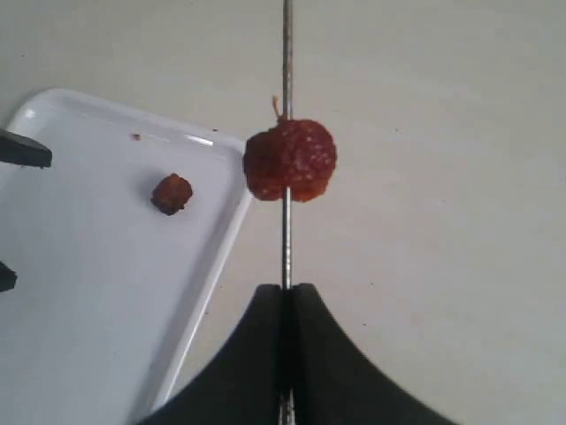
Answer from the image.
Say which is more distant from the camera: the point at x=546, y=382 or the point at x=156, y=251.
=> the point at x=156, y=251
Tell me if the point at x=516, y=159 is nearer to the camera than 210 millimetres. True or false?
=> false
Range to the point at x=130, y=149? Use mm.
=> approx. 313 millimetres
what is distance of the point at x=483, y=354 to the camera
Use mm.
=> approx. 240 millimetres
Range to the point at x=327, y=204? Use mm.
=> approx. 282 millimetres
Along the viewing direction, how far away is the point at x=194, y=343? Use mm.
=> approx. 260 millimetres
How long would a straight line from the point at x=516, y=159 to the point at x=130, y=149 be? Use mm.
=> approx. 259 millimetres
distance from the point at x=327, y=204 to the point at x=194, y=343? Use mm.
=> approx. 118 millimetres
